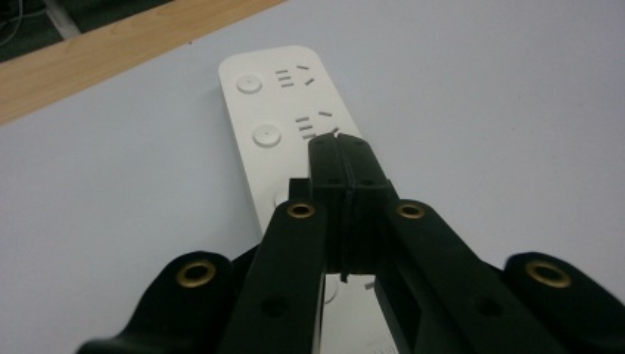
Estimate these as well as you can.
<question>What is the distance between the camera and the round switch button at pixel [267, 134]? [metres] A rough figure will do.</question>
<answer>0.17</answer>
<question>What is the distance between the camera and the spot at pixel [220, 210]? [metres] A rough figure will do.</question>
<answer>0.19</answer>
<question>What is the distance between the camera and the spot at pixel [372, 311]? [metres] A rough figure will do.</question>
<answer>0.13</answer>
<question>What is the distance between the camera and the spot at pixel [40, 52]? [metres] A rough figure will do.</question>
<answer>0.28</answer>
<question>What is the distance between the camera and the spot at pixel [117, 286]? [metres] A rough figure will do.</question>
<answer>0.16</answer>
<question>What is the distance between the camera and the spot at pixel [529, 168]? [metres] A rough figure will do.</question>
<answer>0.21</answer>
